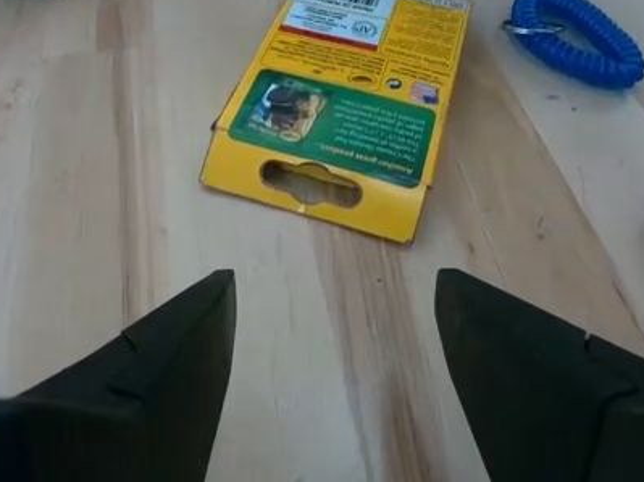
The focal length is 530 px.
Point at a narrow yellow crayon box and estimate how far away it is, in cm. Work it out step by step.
Position in the image: (331, 118)
Opposite edges: (249, 67), (444, 123)
Span in pixels = √((444 − 249)² + (123 − 67)²) = 203 px
Real span ≈ 6.9 cm
Depth = focal length × real span ÷ span in pixels = 530 × 6.9 ÷ 203 = 18.0 cm
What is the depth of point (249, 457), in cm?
12.2
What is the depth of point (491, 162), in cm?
17.4
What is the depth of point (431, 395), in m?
0.130
